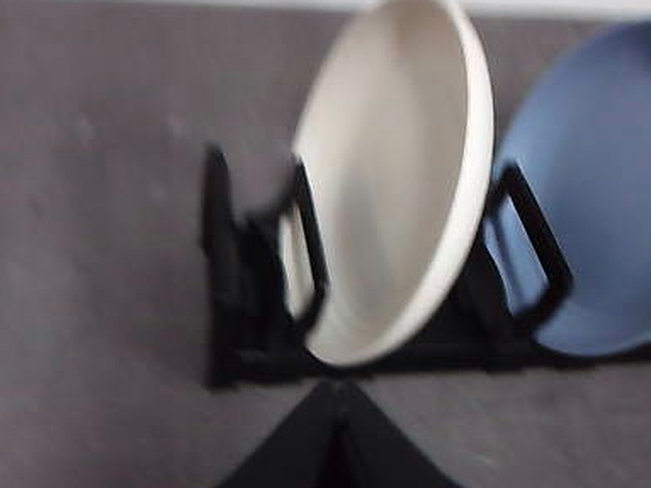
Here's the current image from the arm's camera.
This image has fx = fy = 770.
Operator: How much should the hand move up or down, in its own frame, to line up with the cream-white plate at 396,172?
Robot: down by 0.038 m
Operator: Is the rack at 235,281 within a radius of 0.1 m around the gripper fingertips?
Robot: no
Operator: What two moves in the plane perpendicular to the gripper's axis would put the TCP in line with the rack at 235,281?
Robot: left by 0.056 m, then down by 0.094 m
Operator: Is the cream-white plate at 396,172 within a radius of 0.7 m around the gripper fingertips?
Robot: yes
